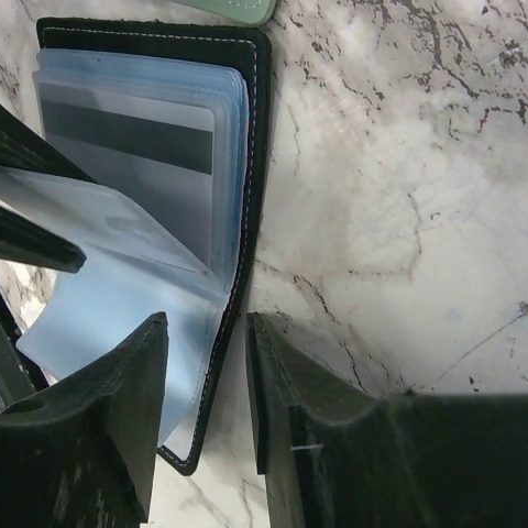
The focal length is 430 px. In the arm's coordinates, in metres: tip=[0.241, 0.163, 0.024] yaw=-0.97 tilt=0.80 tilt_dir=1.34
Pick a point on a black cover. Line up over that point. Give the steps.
Black cover: pixel (238, 48)
Going straight down, the gripper lands at: (220, 316)
Gap right in the picture ≈ 0.012 m
Gap up in the picture ≈ 0.085 m
Picture right, in the arm's axes = (cos(yaw), sin(yaw)) = (cos(-0.97), sin(-0.97)) = (0.565, -0.825)
Picture up, in the arm's axes = (-sin(yaw), cos(yaw)) = (0.825, 0.565)
Move = gap right * picture right + gap up * picture up = 0.012 * (0.565, -0.825) + 0.085 * (0.825, 0.565) = (0.077, 0.038) m
New position = tip + move = (0.241, 0.163) + (0.077, 0.038) = (0.318, 0.201) m
Length of the move = sqrt(0.077^2 + 0.038^2) = 0.086 m
Already lined up (within 0.02 m)? 0.086 >= 0.02, so no
